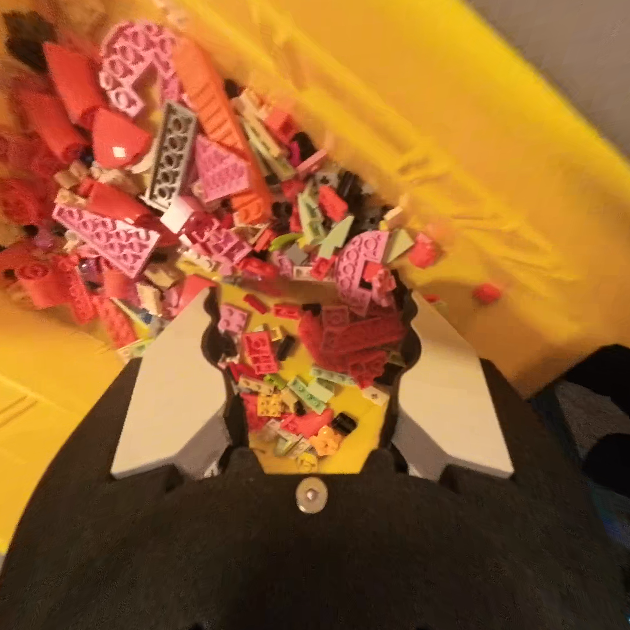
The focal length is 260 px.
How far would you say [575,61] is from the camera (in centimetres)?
11.1

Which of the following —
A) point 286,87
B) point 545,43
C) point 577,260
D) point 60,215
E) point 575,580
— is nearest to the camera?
point 575,580

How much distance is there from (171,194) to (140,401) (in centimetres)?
10.9

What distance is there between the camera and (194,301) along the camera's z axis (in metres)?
0.115

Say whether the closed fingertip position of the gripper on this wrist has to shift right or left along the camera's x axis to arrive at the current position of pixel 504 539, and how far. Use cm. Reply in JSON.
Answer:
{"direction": "right", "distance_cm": 3.2}

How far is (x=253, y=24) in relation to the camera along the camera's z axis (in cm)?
6.7

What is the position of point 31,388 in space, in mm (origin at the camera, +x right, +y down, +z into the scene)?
(-157, 41, 147)

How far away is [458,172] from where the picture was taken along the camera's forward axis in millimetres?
65

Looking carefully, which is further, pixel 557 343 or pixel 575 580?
pixel 557 343

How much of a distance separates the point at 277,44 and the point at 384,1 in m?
0.041

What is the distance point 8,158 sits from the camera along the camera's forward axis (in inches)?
5.31

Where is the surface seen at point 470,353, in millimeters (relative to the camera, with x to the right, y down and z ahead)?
(53, 13, 89)

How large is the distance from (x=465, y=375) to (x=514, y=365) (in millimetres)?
54

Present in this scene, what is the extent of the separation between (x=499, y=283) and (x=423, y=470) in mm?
103

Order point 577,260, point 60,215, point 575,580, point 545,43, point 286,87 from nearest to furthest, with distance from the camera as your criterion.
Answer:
point 575,580 < point 577,260 < point 286,87 < point 545,43 < point 60,215

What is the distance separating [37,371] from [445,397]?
213 mm

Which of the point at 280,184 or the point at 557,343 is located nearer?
the point at 557,343

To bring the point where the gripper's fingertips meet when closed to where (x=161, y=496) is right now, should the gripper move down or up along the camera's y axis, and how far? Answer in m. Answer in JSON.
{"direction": "down", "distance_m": 0.051}

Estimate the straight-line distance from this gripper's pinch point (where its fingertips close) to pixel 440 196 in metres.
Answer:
0.082

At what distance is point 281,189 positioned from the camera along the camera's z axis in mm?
131

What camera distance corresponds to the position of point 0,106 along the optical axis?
5.12 inches

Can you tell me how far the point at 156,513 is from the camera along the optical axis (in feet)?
0.156

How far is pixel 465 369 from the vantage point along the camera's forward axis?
8.3 cm

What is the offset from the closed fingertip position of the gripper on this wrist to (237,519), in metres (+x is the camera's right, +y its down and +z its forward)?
(-0.014, 0.051, -0.105)

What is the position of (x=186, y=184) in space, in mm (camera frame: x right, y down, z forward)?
(-66, -67, 136)

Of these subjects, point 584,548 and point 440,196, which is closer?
point 584,548

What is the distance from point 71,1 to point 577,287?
0.745ft
